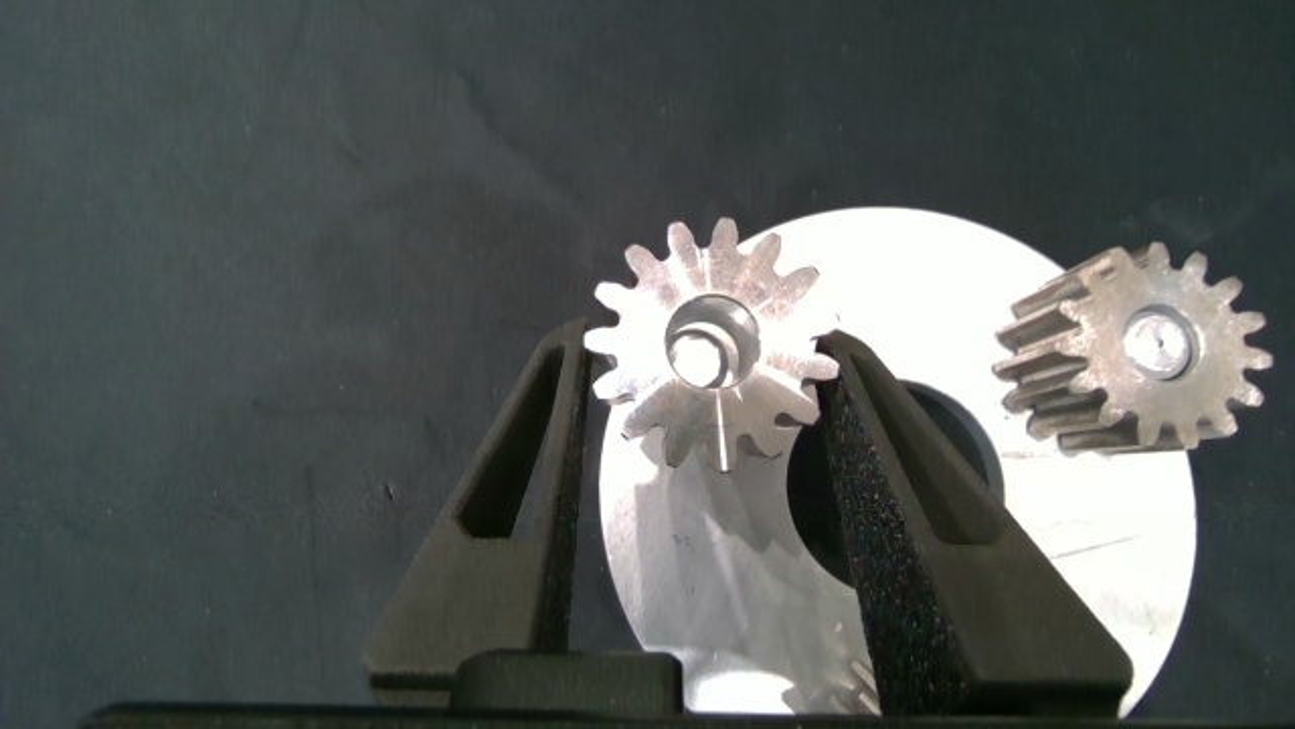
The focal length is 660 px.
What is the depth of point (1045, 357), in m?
0.136
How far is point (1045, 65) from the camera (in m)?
0.180
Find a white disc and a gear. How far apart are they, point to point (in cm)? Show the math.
White disc: at (735, 604), depth: about 15.0 cm
Gear: at (1130, 363), depth: about 13.0 cm
Difference in the image plane: about 9.4 cm
Depth difference = 15.0 - 13.0 = 2.0 cm
Distance = sqrt(difference in the image plane^2 + depth difference^2) = sqrt(9.4^2 + 2.0^2) = 9.6 cm
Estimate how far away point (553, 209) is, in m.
0.176
